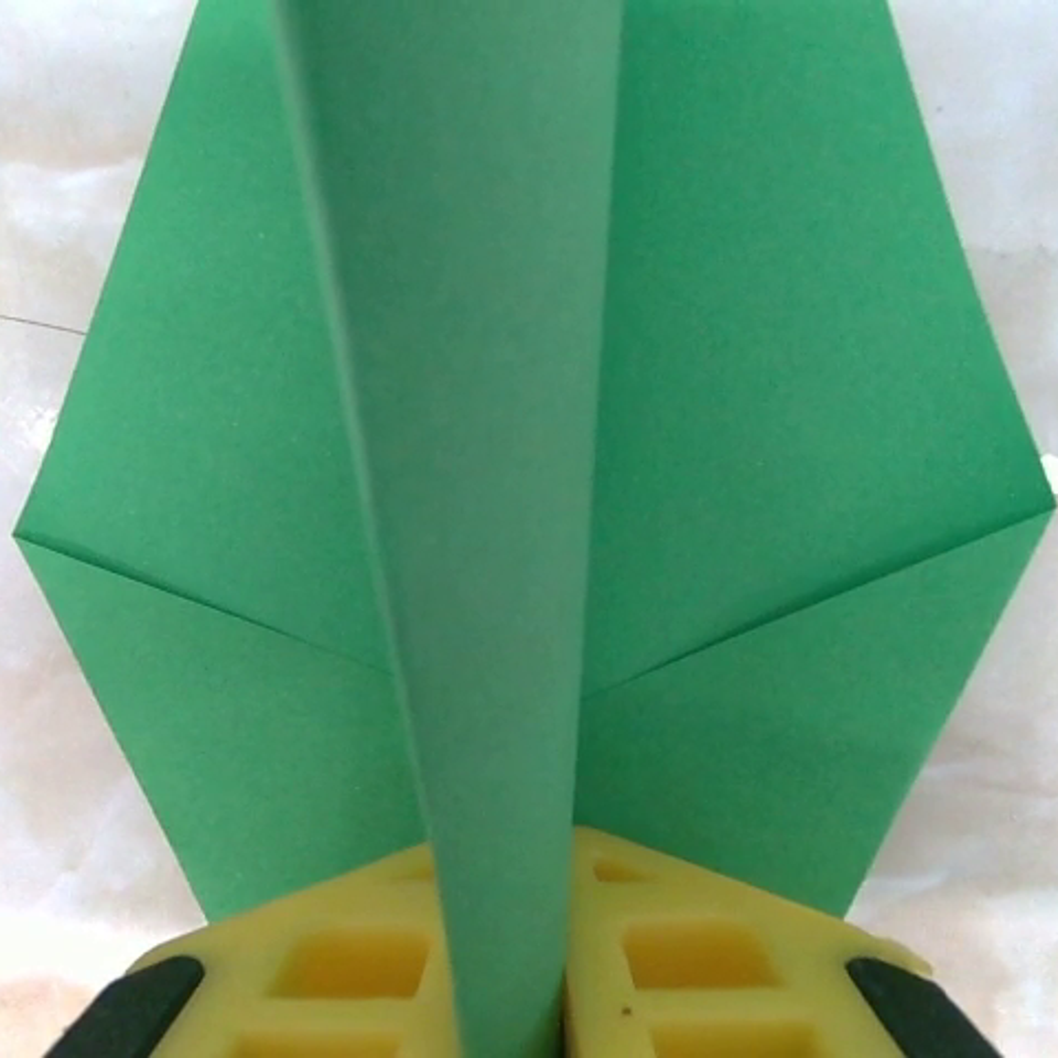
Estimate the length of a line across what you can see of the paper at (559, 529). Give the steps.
True span: about 10.0 cm
Opposite edges: (18, 529), (1039, 529)
Span in the image = 1039 - 18 = 1021 px
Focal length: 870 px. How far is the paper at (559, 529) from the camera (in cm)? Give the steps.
Depth = focal length * true span / span in the image = 870 * 10.0 / 1021 = 8.5 cm
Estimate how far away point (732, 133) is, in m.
0.08
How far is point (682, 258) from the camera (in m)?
0.08
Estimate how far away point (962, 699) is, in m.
0.09
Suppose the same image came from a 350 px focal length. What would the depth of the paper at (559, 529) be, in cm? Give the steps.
Depth = focal length * true span / span in the image = 350 * 10.0 / 1021 = 3.4 cm
